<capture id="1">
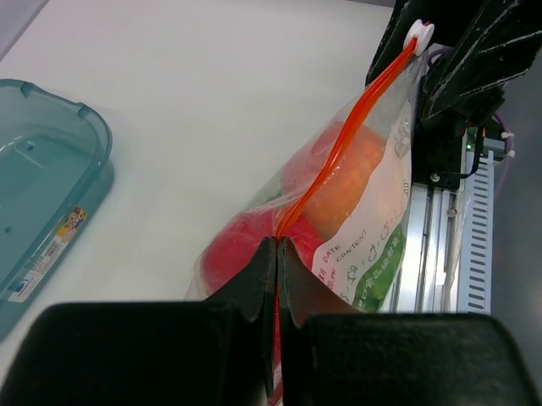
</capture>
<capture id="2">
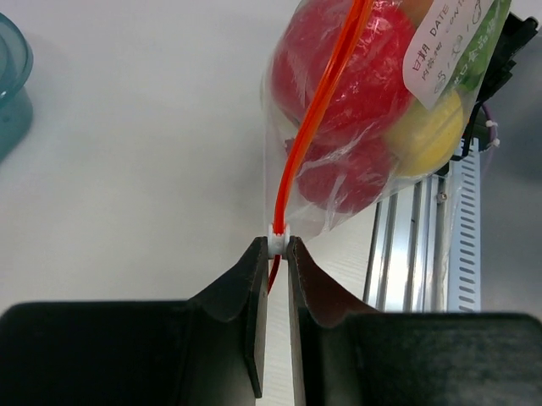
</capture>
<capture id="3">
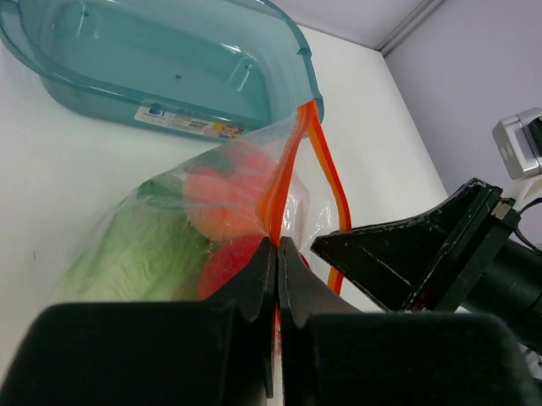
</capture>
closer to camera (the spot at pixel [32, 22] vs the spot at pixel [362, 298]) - the spot at pixel [32, 22]
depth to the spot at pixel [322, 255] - 23.8 centimetres
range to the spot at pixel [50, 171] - 32.4 centimetres
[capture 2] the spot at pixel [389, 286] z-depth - 35.3 centimetres
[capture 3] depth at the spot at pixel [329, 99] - 63.5 centimetres
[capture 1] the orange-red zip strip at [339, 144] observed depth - 16.1 centimetres
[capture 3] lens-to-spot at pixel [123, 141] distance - 37.7 centimetres
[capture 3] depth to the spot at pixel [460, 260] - 19.4 centimetres
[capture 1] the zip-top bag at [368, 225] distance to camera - 18.4 centimetres
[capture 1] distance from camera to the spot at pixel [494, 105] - 37.3 centimetres
